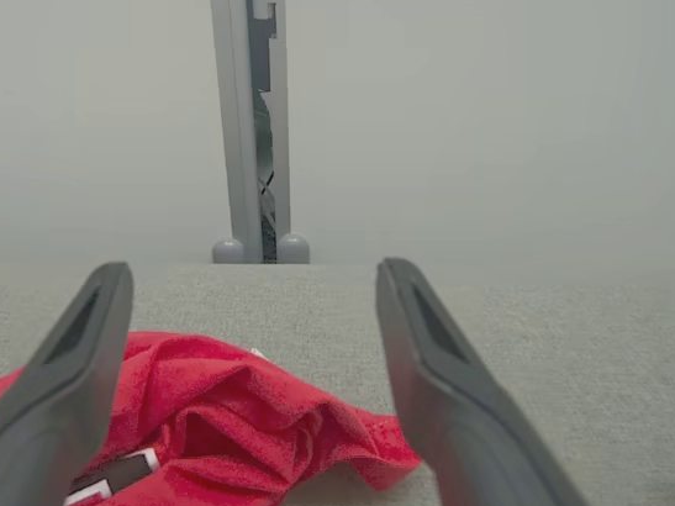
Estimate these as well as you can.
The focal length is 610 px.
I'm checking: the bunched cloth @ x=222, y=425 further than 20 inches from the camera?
No
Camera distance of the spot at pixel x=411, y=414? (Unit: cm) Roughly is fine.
9 centimetres
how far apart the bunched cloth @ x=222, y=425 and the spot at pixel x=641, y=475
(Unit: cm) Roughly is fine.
17 centimetres
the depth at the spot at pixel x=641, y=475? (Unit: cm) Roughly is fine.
26 centimetres
